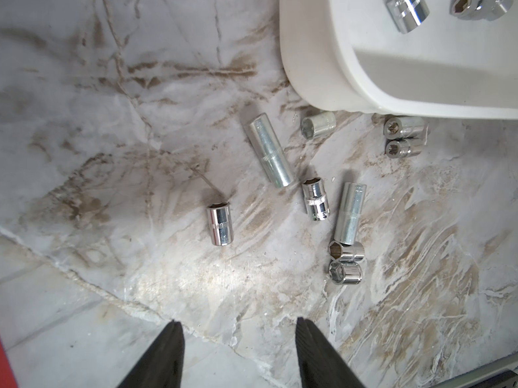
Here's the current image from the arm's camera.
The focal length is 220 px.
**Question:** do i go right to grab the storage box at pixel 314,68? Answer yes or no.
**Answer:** yes

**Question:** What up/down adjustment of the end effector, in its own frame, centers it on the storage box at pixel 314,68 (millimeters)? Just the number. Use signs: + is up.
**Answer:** 96

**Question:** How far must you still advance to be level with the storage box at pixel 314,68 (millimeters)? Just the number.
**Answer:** 72

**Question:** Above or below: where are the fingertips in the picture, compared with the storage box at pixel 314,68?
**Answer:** below

